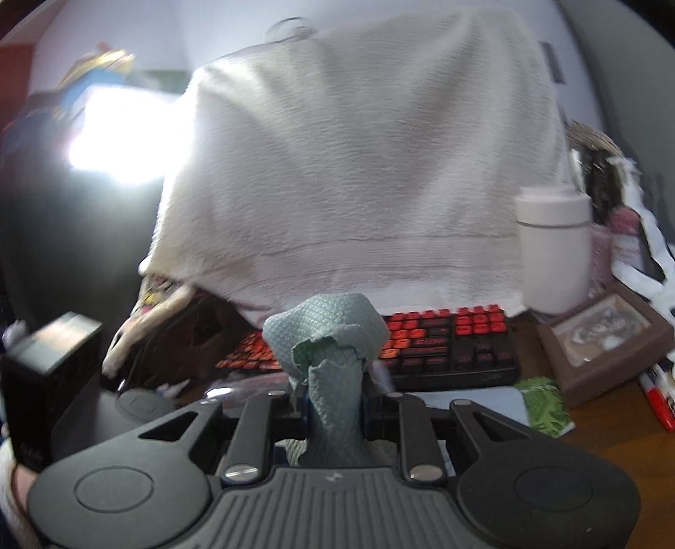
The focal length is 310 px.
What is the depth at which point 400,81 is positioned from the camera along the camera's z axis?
0.959 feet

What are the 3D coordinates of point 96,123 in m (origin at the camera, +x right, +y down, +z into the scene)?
(-0.392, -0.304, 0.337)

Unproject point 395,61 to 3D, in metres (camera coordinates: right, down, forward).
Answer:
(0.073, -0.292, 0.283)

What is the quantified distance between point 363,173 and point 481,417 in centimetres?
33.2

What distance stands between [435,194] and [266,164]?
216 millimetres

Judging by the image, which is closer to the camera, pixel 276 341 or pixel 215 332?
pixel 276 341

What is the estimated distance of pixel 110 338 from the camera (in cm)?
38.2

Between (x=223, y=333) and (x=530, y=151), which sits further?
(x=223, y=333)

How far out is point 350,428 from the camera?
99 millimetres

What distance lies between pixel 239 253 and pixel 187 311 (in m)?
0.106

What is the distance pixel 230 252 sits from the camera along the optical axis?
0.390 m

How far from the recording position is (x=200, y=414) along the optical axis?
0.077 metres

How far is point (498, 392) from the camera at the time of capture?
0.233 m

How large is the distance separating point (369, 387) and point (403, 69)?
0.362 m

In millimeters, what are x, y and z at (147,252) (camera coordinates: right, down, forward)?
(-308, -91, 449)

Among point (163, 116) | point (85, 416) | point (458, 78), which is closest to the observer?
point (85, 416)

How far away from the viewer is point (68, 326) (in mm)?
132

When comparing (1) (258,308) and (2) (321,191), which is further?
(1) (258,308)

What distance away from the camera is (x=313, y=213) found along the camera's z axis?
1.282 ft

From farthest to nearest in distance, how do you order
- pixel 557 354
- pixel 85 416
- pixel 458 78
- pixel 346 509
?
pixel 458 78 → pixel 557 354 → pixel 85 416 → pixel 346 509

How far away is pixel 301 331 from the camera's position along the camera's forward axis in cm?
13.2

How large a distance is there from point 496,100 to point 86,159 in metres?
0.587

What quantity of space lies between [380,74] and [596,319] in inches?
13.86
